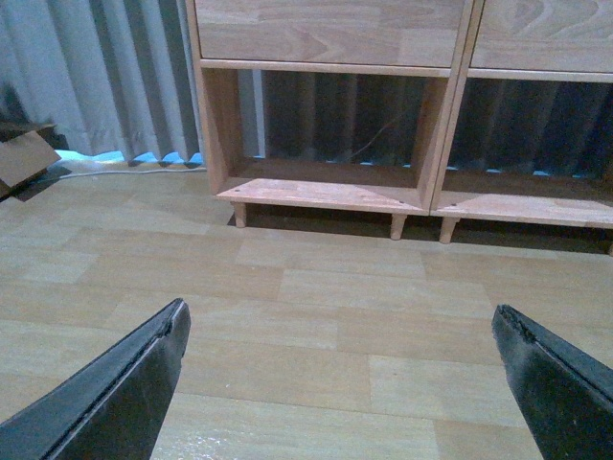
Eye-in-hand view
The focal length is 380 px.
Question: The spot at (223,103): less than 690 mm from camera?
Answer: No.

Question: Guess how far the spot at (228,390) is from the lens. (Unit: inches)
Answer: 26.5 in.

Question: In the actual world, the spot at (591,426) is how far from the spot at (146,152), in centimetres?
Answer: 151.5 cm.

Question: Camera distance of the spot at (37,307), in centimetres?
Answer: 83.7 cm.

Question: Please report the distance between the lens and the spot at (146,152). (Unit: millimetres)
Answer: 1401 mm.

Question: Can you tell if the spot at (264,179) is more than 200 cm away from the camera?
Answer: No.

